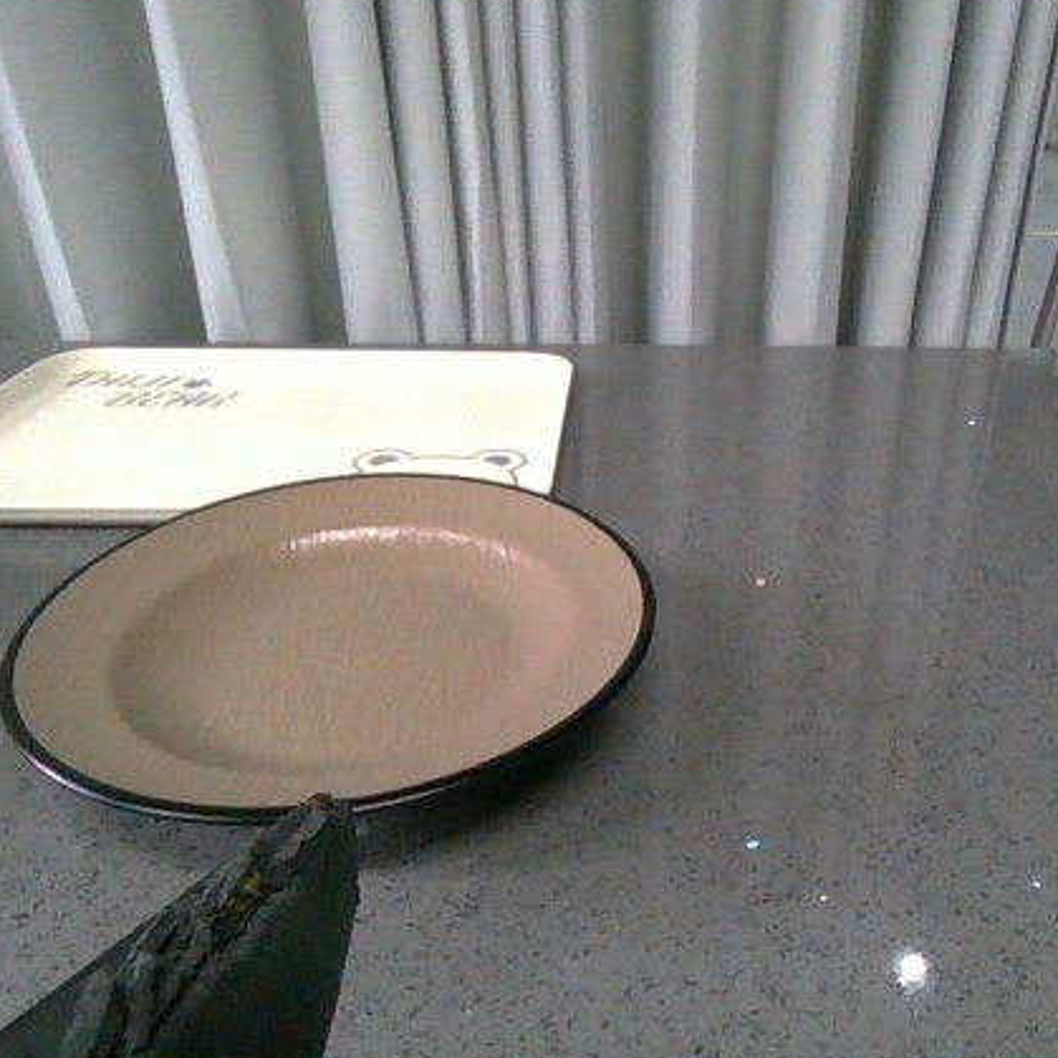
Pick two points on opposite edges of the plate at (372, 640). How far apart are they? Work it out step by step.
Actual size ≈ 22.0 cm
Opposite edges: (0, 676), (651, 615)
Size in pixels = √((651 - 0)² + (676 - 615)²) = 654 px
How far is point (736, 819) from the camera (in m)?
0.342
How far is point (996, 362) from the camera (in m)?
0.780
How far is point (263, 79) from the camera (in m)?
0.727
